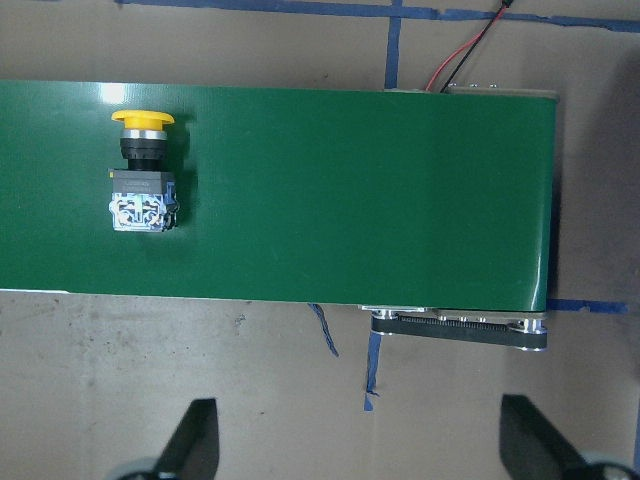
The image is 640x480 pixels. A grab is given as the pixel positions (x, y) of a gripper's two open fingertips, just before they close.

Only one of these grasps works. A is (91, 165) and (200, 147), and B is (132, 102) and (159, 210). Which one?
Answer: A

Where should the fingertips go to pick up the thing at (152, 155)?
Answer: [[110, 173], [189, 172]]

